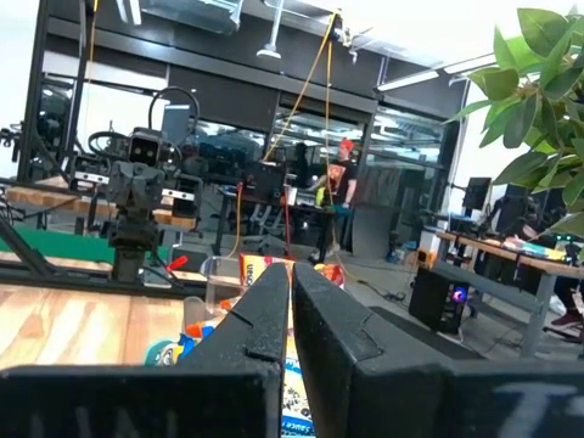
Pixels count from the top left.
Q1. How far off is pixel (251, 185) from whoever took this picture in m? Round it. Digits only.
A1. 4.0

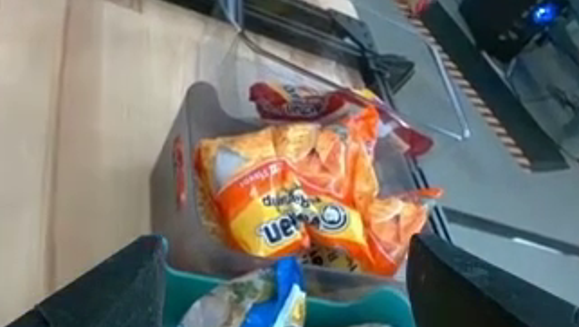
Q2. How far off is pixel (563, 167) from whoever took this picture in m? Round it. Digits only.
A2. 3.1

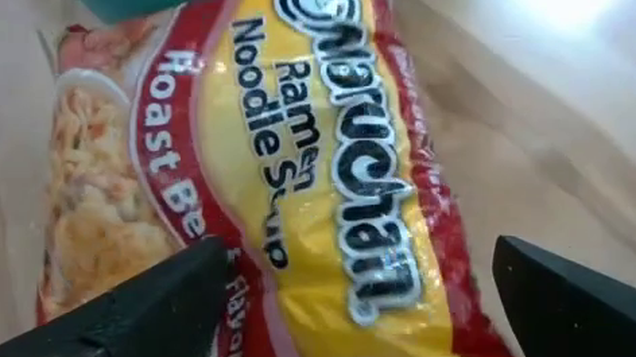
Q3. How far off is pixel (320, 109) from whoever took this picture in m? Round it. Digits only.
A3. 0.1

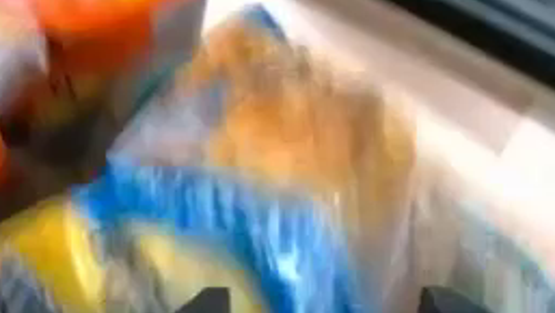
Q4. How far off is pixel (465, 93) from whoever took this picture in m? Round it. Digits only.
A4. 0.3

